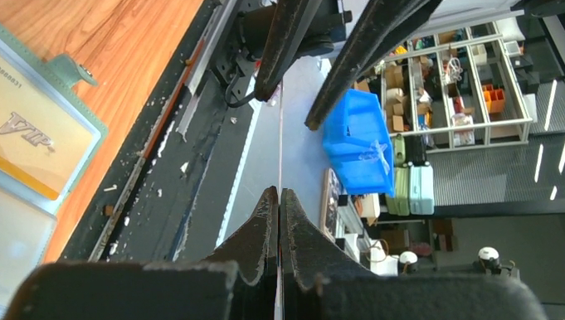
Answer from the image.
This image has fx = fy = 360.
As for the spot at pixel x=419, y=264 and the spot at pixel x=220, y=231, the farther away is the spot at pixel x=419, y=264.
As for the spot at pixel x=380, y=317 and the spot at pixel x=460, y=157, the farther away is the spot at pixel x=460, y=157.
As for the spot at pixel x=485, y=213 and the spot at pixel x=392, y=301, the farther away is the spot at pixel x=485, y=213.
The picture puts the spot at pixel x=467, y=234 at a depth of 4.39 metres.
